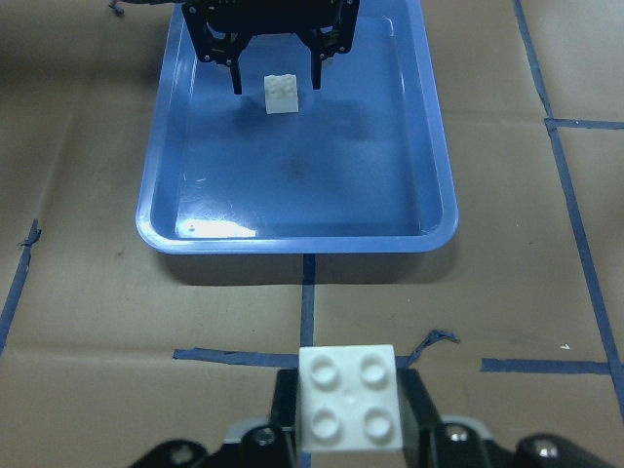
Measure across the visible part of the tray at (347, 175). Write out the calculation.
True span ≈ 26.4 cm
Edges: (152, 128), (442, 125)
Span in pixels = √((442 - 152)² + (128 - 125)²) = 290 px
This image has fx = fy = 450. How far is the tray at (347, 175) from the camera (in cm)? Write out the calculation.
Distance from the camera = focal length · true span / span in pixels = 450 · 26.4 / 290 = 41.0 cm
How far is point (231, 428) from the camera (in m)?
0.324
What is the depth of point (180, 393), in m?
0.335
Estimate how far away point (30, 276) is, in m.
0.376
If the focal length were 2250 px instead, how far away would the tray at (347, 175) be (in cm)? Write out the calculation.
Distance from the camera = focal length · true span / span in pixels = 2250 · 26.4 / 290 = 204.8 cm
